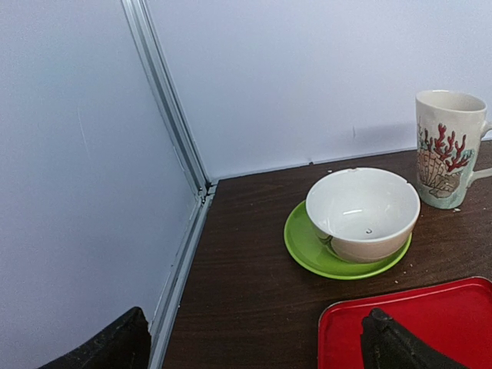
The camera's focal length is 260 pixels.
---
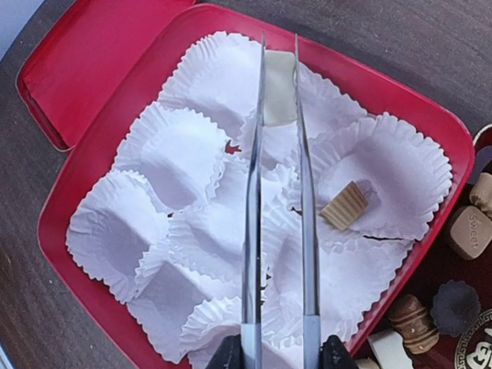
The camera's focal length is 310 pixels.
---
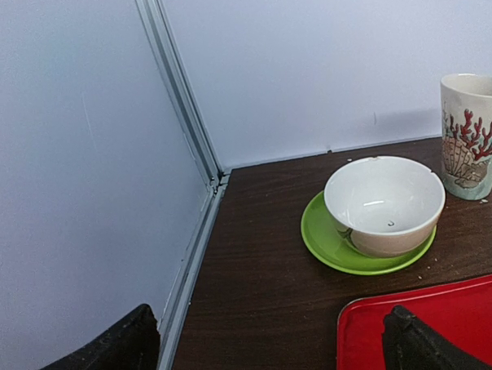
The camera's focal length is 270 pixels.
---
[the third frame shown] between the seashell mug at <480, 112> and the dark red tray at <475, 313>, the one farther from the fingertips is the seashell mug.
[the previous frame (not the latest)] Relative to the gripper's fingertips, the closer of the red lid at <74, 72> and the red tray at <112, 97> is the red tray.
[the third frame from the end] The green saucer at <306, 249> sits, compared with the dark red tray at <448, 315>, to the left in the photo.
